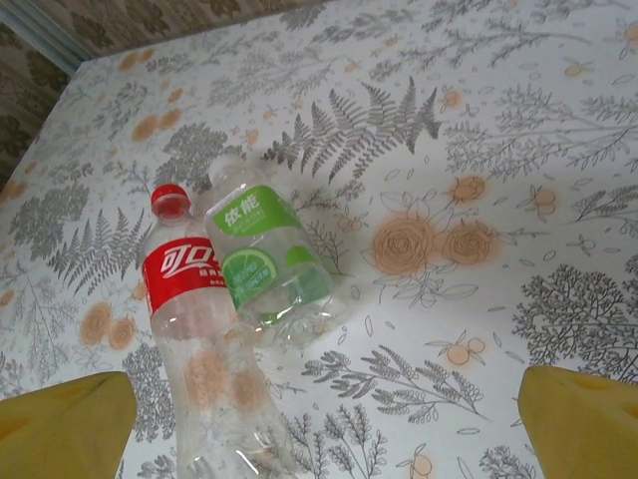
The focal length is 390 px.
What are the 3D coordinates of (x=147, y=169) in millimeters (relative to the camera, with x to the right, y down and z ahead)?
(-194, -78, 430)

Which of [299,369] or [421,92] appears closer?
[299,369]

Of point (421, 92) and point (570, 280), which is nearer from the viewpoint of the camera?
point (570, 280)

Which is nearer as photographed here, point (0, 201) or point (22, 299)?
point (22, 299)

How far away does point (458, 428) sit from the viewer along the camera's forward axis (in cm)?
20.1

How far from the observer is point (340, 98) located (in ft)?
1.128

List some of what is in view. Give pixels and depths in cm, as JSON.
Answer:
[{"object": "green label", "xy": [264, 257], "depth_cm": 23.1}]

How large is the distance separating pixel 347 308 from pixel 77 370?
25.9cm

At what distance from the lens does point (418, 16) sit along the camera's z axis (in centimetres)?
34.5

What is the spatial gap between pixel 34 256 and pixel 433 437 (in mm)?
480

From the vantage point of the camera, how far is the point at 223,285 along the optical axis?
252mm

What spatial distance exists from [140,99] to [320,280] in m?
0.419

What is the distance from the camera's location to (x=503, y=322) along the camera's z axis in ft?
0.698

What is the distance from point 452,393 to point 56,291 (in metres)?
0.403

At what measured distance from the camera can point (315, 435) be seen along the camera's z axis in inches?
9.08

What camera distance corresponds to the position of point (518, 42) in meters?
0.286

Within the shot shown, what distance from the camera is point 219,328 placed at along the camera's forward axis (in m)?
0.248

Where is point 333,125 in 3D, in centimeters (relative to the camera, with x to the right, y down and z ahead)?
(1.0, -9.7, 33.3)
